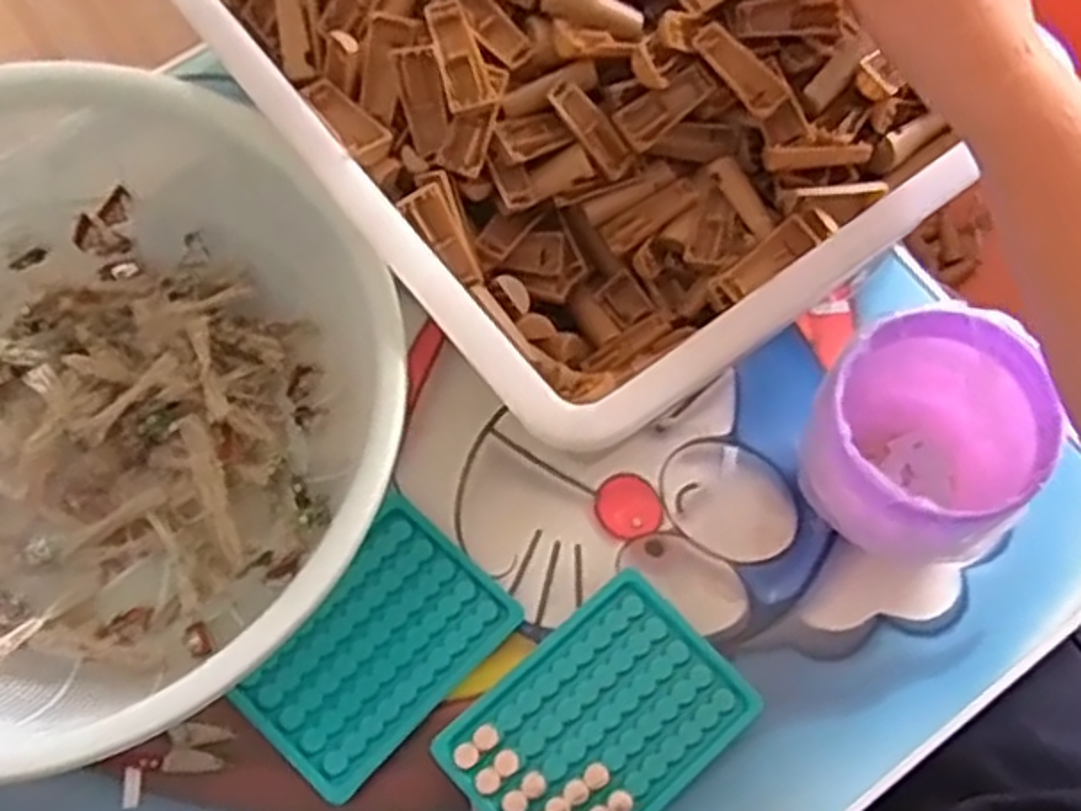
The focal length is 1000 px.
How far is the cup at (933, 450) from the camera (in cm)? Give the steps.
Edge pixels: (803, 436), (1066, 436)
Actual size ≈ 13.3 cm
Apparent size = 1066 - 803 = 263 px
Depth = focal length × actual size / apparent size = 1000 × 13.3 / 263 = 50.6 cm
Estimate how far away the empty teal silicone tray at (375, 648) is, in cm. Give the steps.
Edge pixels: (463, 551), (271, 746)
Actual size ≈ 13.7 cm
Apparent size = √((463 - 271)² + (746 - 551)²) = 274 px
Depth = focal length × actual size / apparent size = 1000 × 13.7 / 274 = 50.0 cm
